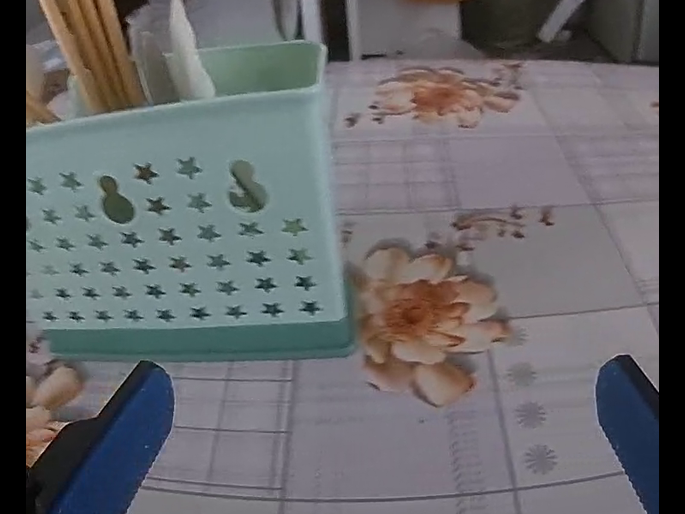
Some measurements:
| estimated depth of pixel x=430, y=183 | 37.2 cm |
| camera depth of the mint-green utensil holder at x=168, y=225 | 21.4 cm |
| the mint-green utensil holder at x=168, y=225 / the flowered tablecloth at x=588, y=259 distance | 23.8 cm |
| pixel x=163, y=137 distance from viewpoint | 18.6 cm |
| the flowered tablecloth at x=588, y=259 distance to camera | 29.7 cm |
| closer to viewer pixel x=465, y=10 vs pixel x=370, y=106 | pixel x=370, y=106 |
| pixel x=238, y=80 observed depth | 22.6 cm |
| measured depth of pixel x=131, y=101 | 22.6 cm |
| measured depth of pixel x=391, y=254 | 31.9 cm |
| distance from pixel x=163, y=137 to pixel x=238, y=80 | 5.7 cm |
